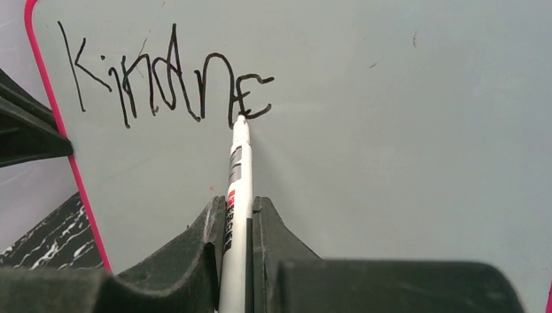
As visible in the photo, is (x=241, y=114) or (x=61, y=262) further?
(x=61, y=262)

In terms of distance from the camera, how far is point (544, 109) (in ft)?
0.515

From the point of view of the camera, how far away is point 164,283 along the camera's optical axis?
2.57 inches

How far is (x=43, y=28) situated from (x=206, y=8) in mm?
116

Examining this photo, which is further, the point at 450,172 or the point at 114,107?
the point at 114,107

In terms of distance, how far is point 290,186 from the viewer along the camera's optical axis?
8.44 inches

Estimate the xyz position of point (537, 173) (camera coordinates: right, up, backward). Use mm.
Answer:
(111, -7, -167)

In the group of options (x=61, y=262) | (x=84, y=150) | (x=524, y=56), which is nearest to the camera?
(x=524, y=56)

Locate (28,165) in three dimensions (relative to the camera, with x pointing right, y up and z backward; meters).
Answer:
(-0.479, -0.017, -0.719)

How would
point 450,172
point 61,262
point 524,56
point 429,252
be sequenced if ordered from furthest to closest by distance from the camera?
1. point 61,262
2. point 429,252
3. point 450,172
4. point 524,56

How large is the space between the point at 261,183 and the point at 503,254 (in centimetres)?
12.6

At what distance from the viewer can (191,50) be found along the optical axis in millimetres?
202

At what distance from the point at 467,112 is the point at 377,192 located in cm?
5.7

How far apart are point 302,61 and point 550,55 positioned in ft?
0.323

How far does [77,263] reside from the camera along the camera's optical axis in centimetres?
60.7

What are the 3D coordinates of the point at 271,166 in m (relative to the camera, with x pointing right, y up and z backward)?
(-0.003, -0.005, -0.213)

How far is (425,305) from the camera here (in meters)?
0.032

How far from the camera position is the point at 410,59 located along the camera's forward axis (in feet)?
0.551

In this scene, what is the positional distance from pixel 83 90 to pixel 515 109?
234mm

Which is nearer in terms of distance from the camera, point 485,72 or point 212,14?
point 485,72

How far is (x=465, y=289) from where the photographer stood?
0.109 feet

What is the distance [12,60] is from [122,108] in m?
0.581

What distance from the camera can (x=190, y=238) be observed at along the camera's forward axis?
0.098 meters
